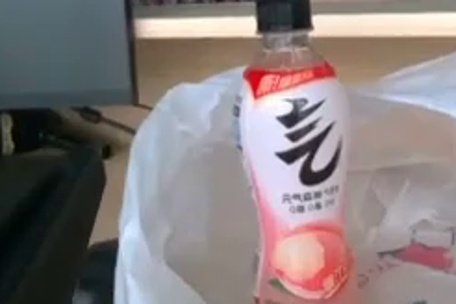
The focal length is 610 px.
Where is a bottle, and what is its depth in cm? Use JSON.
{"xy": [291, 101], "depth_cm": 30.5}
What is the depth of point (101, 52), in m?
0.567
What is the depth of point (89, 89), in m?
0.577
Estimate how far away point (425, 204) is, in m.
0.461
